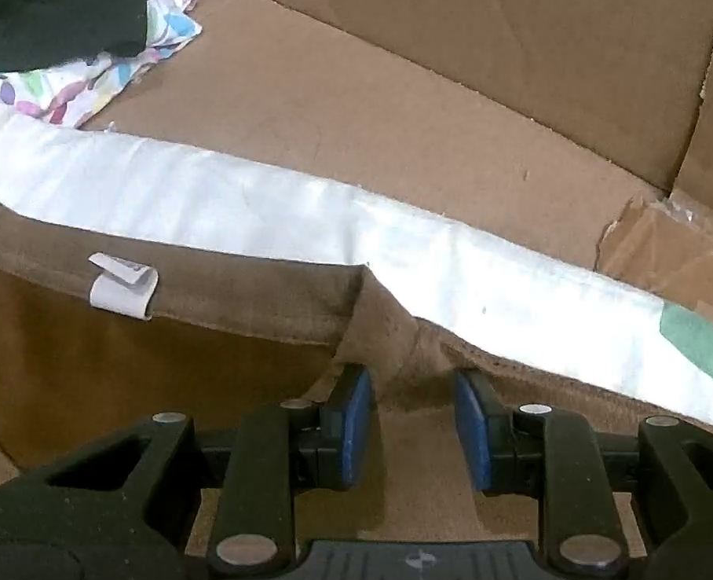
Q: What is the depth value of the spot at 210,269? [meters]
A: Somewhere near 0.186 metres.
Q: The spot at 380,440: less than 0.06 metres from camera? True or false?
A: False
Q: Work out whether the spot at 46,69 or the spot at 616,346 is the more distant one.
A: The spot at 46,69 is deeper.
